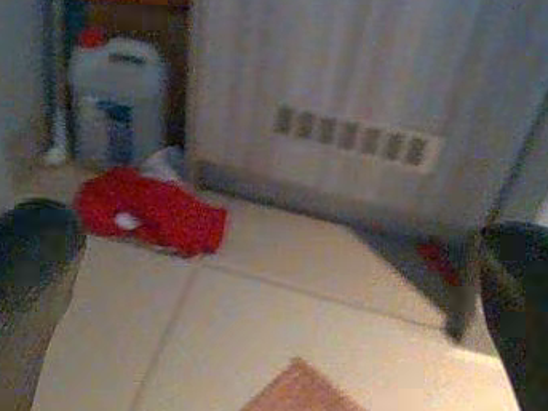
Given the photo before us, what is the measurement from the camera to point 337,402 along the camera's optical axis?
904 mm

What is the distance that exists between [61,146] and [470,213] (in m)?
0.704

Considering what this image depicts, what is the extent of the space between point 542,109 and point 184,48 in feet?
1.756

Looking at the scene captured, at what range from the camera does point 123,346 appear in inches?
36.37

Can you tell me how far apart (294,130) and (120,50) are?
1.010ft

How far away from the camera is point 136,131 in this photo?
3.520 ft

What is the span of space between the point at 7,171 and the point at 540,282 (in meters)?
1.126

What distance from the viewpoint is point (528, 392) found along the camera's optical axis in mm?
93

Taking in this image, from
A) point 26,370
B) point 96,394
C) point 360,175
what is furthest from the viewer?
point 360,175

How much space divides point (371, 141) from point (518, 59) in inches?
9.18

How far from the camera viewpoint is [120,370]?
35.42 inches

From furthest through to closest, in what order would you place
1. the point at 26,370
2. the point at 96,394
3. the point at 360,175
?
the point at 360,175
the point at 96,394
the point at 26,370

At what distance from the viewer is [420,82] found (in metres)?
0.920

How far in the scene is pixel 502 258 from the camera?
100 millimetres

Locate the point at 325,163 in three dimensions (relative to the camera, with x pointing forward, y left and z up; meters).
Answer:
(1.040, -0.079, 0.066)

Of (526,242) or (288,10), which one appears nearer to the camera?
(526,242)

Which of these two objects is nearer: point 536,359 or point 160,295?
point 536,359

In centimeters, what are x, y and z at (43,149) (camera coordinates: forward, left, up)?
(115.5, 42.0, 10.2)

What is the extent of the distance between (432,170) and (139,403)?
0.543 m

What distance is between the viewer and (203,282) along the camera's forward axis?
101.5cm

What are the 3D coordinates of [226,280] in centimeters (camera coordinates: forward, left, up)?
(102.2, 7.6, -11.7)

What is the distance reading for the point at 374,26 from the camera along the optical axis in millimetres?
884
